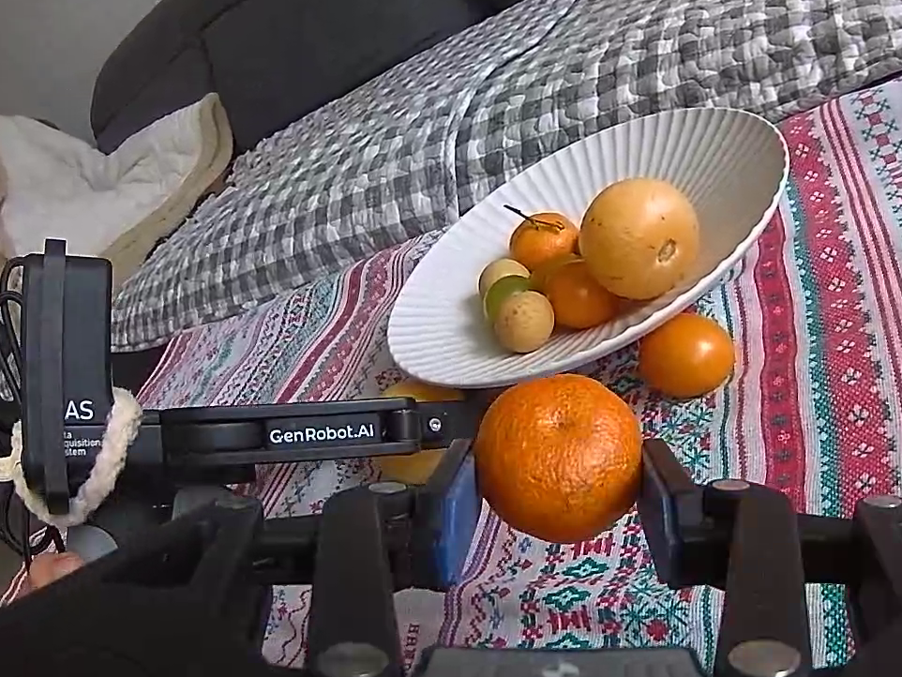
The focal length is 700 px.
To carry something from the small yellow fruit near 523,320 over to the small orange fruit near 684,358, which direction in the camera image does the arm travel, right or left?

Right

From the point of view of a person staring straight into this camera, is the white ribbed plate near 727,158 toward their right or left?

Left

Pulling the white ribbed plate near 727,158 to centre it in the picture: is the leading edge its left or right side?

Left

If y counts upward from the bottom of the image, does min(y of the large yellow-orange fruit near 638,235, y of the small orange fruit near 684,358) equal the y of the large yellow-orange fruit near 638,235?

No

